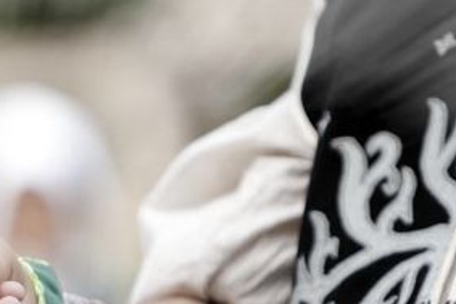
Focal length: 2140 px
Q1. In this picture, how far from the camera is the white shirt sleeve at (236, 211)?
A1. 1649 mm

